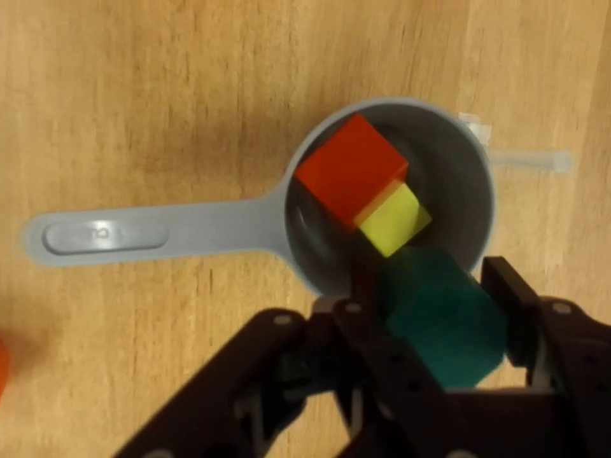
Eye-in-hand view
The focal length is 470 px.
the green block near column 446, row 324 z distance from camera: 13.1 cm
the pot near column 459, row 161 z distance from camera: 18.6 cm
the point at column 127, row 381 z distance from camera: 23.4 cm
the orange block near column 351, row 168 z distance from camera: 16.7 cm
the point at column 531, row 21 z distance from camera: 22.8 cm
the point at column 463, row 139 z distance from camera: 17.1 cm
